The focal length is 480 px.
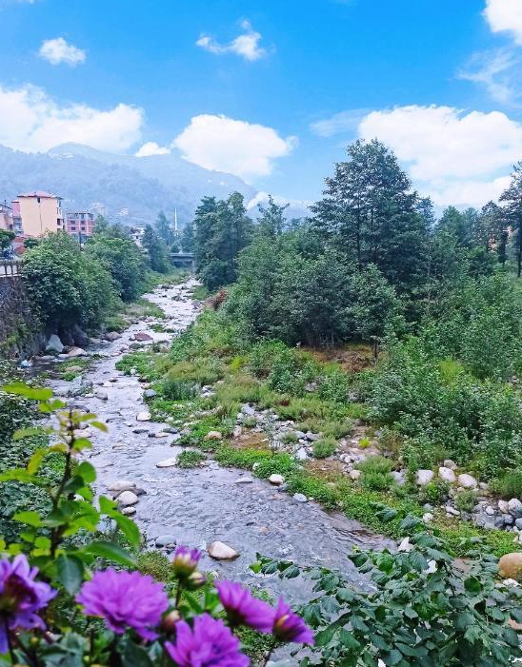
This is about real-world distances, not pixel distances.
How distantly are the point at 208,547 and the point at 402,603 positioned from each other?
164 inches

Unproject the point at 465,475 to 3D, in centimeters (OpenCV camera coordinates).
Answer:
(277, 192, 631)

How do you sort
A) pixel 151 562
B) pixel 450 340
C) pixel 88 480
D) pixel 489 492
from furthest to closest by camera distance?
pixel 450 340
pixel 489 492
pixel 151 562
pixel 88 480

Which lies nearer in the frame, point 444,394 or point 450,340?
point 444,394

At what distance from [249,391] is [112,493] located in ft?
14.4

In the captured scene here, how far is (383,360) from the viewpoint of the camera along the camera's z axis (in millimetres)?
10568

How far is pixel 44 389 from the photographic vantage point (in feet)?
3.99

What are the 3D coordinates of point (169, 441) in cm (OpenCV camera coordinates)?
(-165, 196, 858)

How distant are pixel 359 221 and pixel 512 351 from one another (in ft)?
23.1

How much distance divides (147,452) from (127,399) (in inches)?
130

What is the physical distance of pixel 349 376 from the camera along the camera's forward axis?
1034 centimetres

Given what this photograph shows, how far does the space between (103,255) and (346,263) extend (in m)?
16.9

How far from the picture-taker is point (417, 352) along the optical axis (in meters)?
9.95

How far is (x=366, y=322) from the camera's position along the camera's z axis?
1213 centimetres

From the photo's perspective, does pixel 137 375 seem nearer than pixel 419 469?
No

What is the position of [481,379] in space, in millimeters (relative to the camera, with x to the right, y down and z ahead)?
(4237, 883, 9082)

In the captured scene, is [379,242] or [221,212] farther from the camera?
[221,212]

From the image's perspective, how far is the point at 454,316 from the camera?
12.1 metres

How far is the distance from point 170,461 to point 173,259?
187 feet

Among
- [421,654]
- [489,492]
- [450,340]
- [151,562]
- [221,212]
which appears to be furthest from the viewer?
[221,212]

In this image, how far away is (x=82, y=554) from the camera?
0.95m

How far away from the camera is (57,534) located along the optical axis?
989 millimetres

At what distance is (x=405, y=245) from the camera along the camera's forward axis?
14.6 meters
